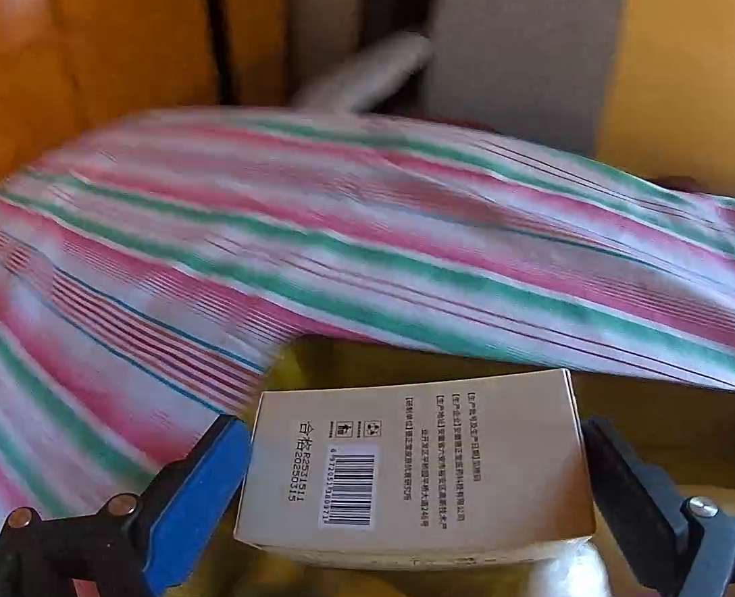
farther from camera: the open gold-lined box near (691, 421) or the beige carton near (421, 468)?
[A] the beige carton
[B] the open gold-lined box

[B] the open gold-lined box

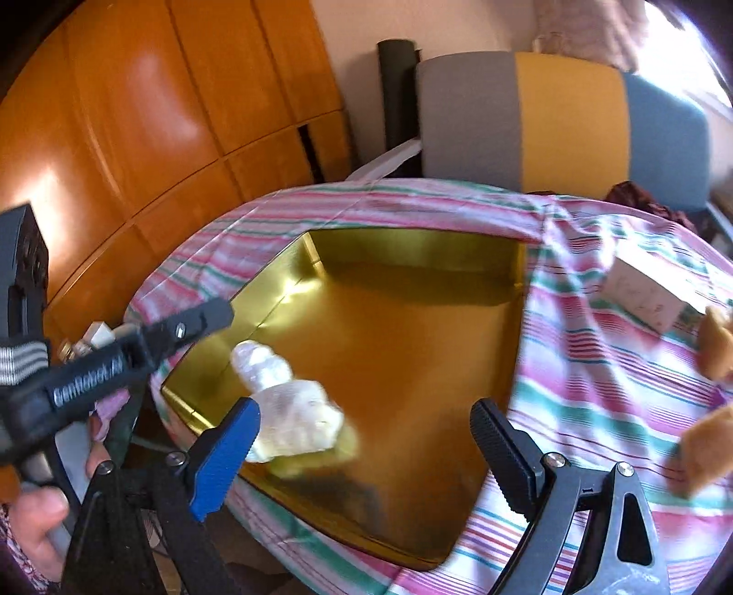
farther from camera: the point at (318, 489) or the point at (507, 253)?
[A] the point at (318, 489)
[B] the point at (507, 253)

[B] the point at (507, 253)

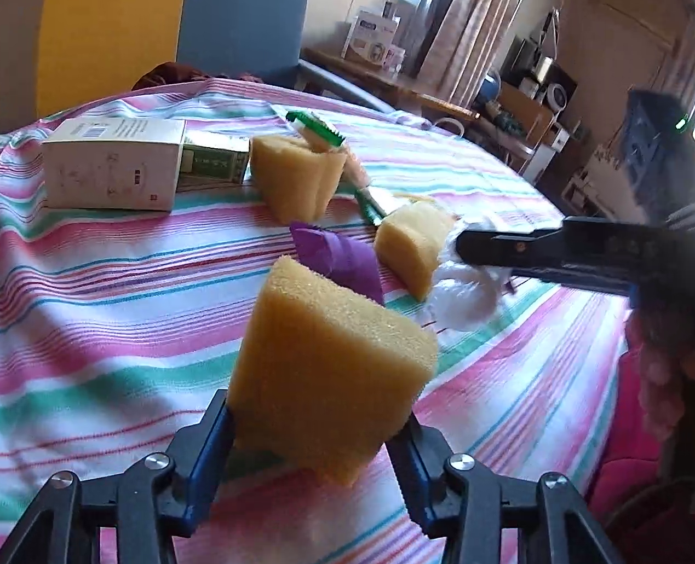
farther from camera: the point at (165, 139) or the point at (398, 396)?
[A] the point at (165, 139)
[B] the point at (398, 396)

[A] the point at (165, 139)

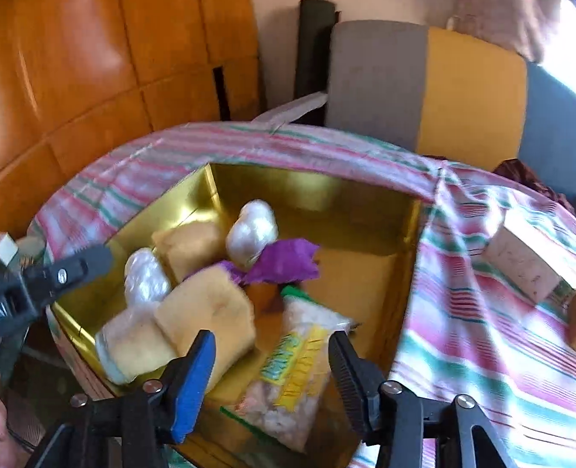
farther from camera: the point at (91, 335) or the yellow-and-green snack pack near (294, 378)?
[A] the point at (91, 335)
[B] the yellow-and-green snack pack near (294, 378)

[A] the point at (91, 335)

